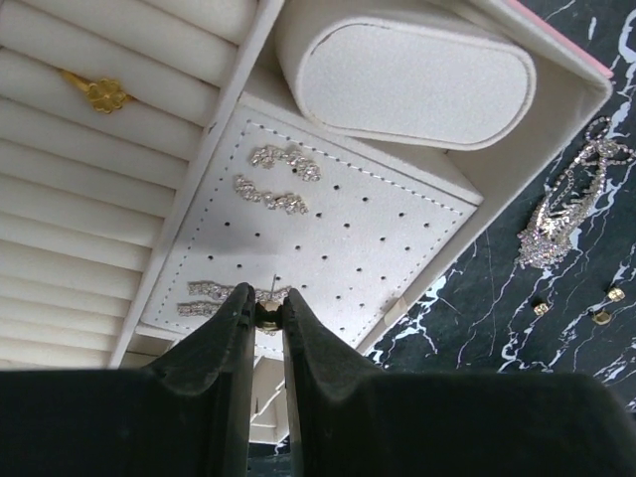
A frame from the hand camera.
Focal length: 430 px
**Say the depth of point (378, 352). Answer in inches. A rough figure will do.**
around 14 in

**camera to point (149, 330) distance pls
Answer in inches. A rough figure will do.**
around 7 in

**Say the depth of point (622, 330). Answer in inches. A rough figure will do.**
around 16 in

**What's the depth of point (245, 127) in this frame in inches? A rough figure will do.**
around 5 in

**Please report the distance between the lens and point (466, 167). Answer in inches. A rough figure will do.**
around 7 in

